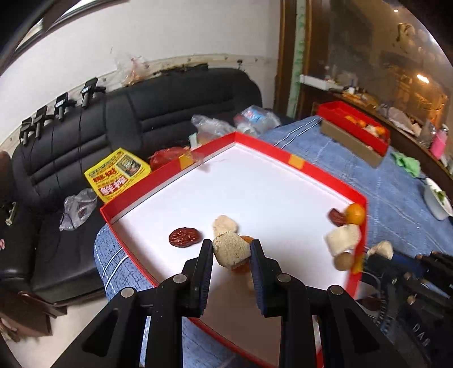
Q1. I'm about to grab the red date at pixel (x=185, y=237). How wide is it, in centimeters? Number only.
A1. 2.0

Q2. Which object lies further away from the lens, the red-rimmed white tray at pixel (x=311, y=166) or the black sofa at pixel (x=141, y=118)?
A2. black sofa

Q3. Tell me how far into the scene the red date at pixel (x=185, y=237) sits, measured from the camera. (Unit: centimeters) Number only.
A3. 16.1

